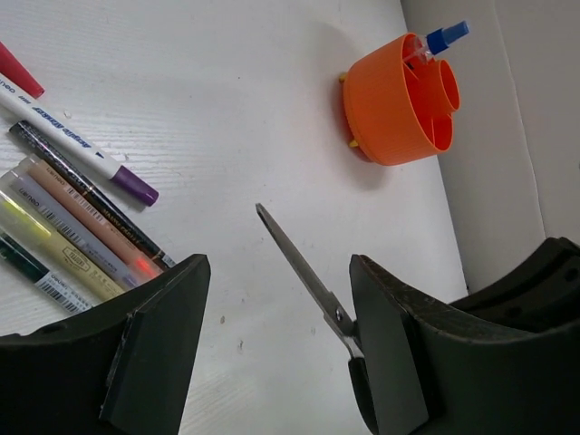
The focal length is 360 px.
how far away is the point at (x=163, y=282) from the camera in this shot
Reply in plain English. Estimated at 109 mm.
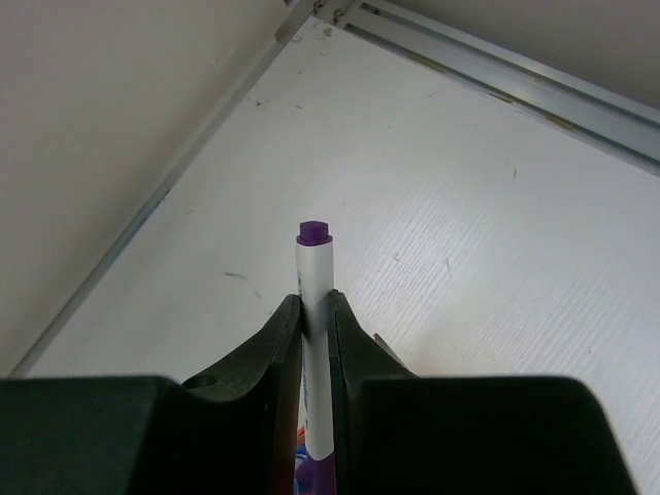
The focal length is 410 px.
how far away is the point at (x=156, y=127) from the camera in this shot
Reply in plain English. Estimated at 398 mm.
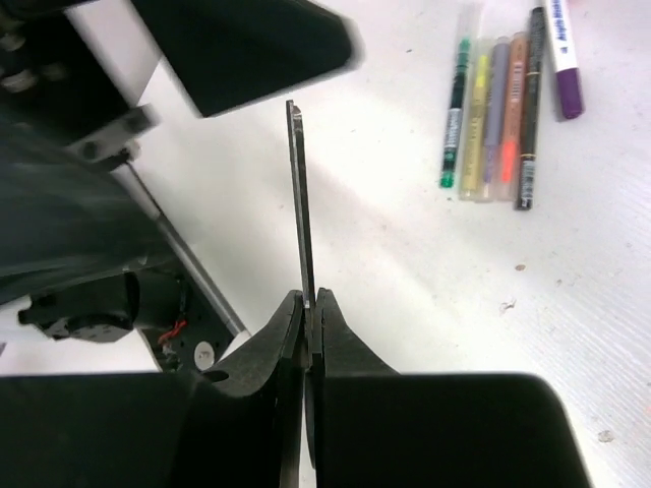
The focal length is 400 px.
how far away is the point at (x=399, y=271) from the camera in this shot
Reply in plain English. Estimated at 316 mm.
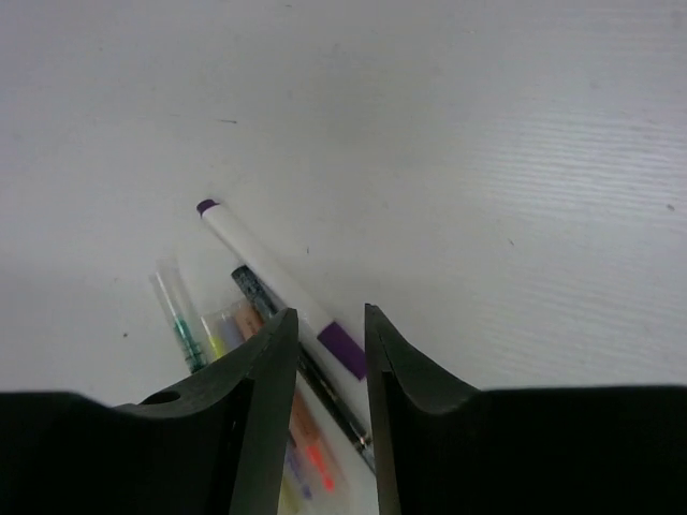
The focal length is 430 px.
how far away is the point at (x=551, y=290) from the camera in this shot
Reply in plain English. Estimated at 185 mm.
